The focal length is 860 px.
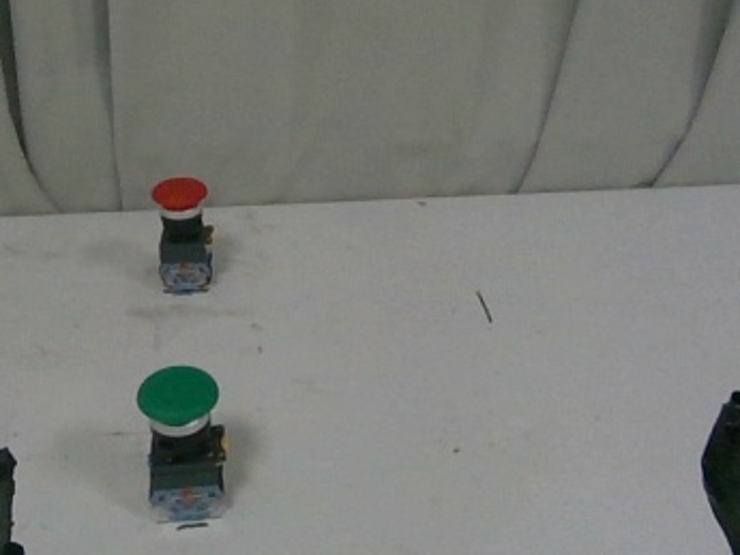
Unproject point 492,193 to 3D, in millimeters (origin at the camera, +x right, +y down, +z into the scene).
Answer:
(101, -71, 739)

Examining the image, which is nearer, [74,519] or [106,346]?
[74,519]

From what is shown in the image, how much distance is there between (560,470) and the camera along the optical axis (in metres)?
0.473

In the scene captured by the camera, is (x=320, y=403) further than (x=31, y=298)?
No

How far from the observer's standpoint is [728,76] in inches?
27.06

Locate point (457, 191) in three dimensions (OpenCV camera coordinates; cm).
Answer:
(7.2, -7.2, 73.1)

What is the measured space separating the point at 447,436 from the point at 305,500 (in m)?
0.093

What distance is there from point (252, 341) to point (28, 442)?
6.07 inches

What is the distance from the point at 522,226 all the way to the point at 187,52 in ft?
0.968

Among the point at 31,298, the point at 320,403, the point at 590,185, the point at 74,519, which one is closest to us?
the point at 74,519

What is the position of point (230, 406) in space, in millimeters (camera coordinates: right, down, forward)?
(-82, 76, 498)

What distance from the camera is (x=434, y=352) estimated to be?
1.819 ft

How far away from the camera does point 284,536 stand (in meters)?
0.420

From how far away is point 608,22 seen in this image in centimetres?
63.6

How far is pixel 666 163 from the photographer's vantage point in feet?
2.444

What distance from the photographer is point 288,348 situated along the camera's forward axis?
1.805ft

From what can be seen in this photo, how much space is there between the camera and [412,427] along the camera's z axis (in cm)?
49.2

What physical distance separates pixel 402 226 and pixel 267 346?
189mm

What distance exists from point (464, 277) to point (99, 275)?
0.873ft

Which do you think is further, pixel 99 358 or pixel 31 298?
pixel 31 298

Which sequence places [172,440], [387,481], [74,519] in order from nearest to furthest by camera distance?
[172,440] < [74,519] < [387,481]

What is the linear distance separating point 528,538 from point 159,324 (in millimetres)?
272

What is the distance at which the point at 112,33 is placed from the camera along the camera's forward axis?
586 millimetres
